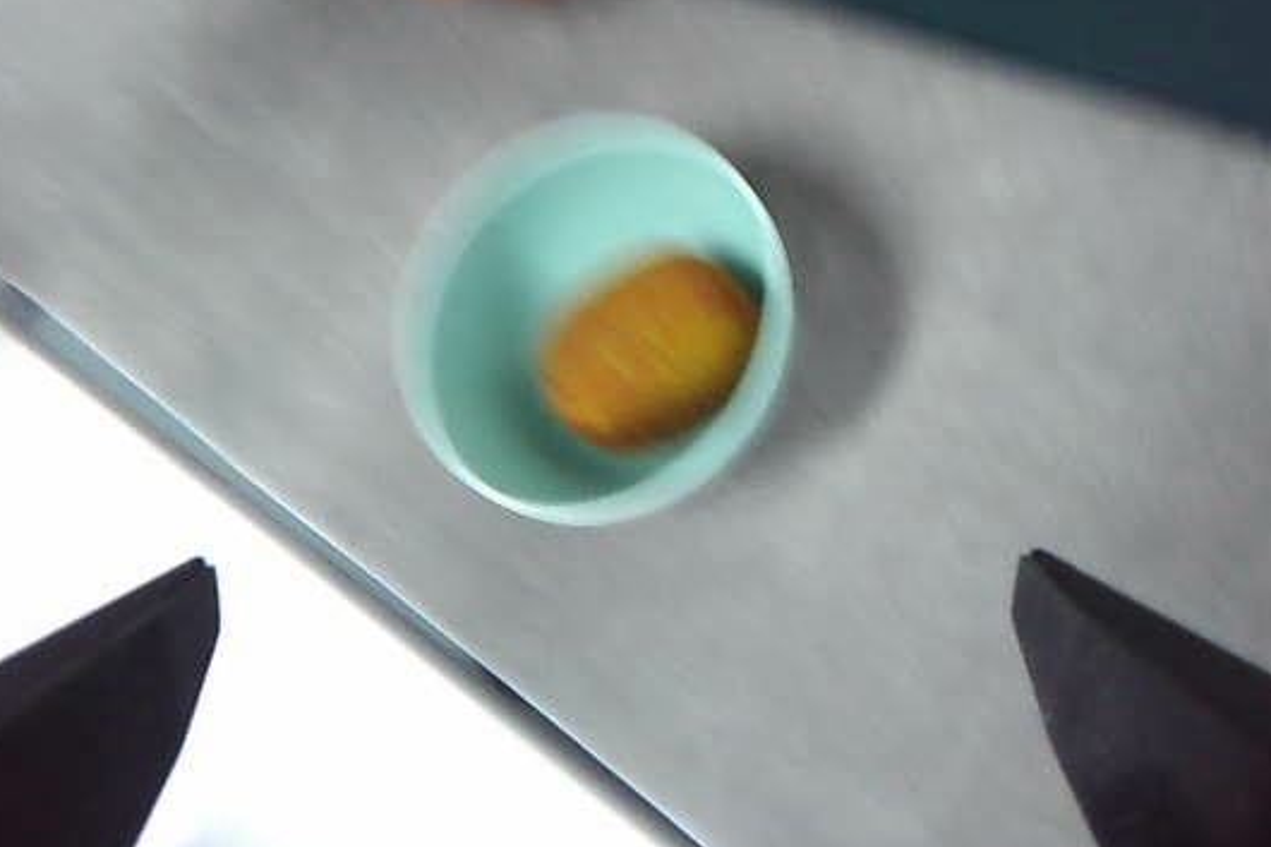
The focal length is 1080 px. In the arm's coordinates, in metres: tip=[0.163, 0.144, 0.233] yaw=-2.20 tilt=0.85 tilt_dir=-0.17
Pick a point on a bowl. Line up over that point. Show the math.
Bowl: pixel (473, 320)
Spot straight below the gripper: (951, 685)
Error right in the picture ≈ -0.130 m
Error up in the picture ≈ 0.109 m
Picture right, in the arm's axes = (cos(yaw), sin(yaw)) = (cos(-2.20), sin(-2.20)) = (-0.589, -0.808)
Picture up, in the arm's axes = (-sin(yaw), cos(yaw)) = (0.808, -0.589)
Move = error right × picture right + error up × picture up = -0.130 × (-0.589, -0.808) + 0.109 × (0.808, -0.589) = (0.165, 0.041) m
Goal = tip + move = (0.163, 0.144) + (0.165, 0.041) = (0.328, 0.185) m
Distance to move = √(0.165² + 0.041²) = 0.170 m
Already lined up (within 0.02 m)? 0.170 ≥ 0.02, so no
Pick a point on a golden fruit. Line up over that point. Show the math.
Golden fruit: pixel (651, 346)
Spot straight below the gripper: (951, 685)
Error right in the picture ≈ -0.066 m
Error up in the picture ≈ 0.091 m
Picture right, in the arm's axes = (cos(yaw), sin(yaw)) = (cos(-2.20), sin(-2.20)) = (-0.589, -0.808)
Picture up, in the arm's axes = (-sin(yaw), cos(yaw)) = (0.808, -0.589)
Move = error right × picture right + error up × picture up = -0.066 × (-0.589, -0.808) + 0.091 × (0.808, -0.589) = (0.112, 0.000) m
Goal = tip + move = (0.163, 0.144) + (0.112, 0.000) = (0.275, 0.144) m
Distance to move = √(0.112² + 0.000²) = 0.112 m
Already lined up (within 0.02 m)? 0.112 ≥ 0.02, so no
